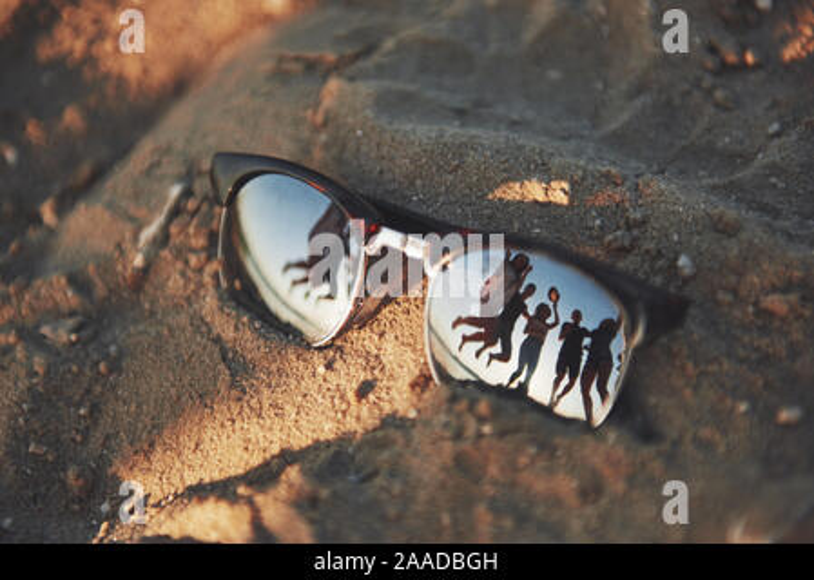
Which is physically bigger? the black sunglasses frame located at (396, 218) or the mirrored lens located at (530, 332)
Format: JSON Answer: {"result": "black sunglasses frame"}
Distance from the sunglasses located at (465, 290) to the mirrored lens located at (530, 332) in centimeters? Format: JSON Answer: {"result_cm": 2.1}
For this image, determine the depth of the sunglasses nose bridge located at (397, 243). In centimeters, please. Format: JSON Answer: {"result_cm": 24.7}
